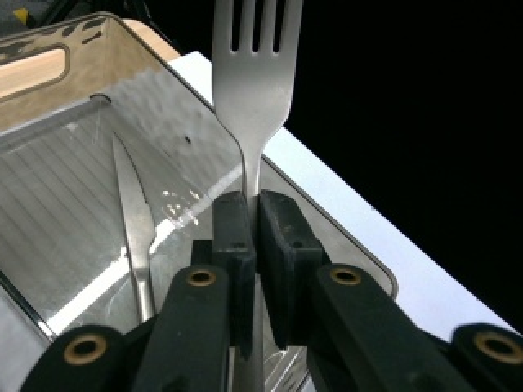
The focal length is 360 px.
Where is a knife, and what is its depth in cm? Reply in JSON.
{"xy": [139, 224], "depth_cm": 25.2}
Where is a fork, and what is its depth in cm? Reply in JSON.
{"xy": [252, 71], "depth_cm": 9.2}
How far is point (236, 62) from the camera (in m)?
0.092
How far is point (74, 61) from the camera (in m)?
0.255
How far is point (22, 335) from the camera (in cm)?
19.4
